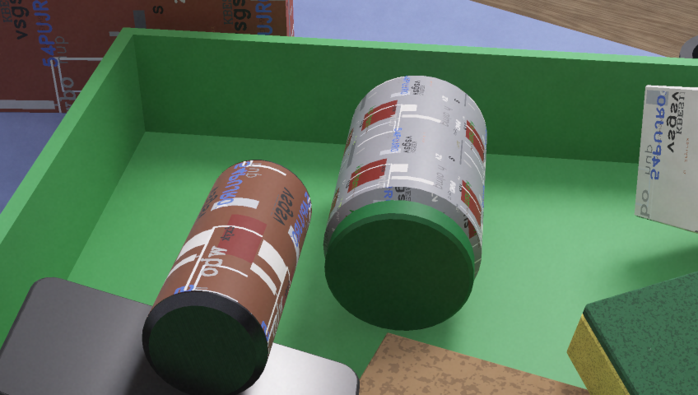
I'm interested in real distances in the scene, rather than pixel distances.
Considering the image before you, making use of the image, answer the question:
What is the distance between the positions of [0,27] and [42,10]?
0.033 metres

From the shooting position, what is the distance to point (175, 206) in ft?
2.195

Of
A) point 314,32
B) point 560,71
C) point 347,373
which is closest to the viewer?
point 347,373

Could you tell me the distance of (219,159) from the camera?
2.335 feet

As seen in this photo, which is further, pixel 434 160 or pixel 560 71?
pixel 560 71

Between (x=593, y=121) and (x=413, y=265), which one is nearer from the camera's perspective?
(x=413, y=265)

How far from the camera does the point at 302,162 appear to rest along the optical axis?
2.324 feet

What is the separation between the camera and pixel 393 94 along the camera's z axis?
2.039 feet

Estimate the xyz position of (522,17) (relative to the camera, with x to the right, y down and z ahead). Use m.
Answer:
(0.139, -0.145, 0.887)

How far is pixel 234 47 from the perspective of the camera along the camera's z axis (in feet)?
2.279

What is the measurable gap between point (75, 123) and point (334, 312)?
0.581 ft

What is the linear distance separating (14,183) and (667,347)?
41.7cm

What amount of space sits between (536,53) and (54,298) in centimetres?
33.7

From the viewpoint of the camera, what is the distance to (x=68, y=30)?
2.391ft

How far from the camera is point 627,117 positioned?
0.688 meters

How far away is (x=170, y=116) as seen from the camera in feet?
2.396

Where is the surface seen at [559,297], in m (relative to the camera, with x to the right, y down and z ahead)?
(0.114, 0.054, 0.598)
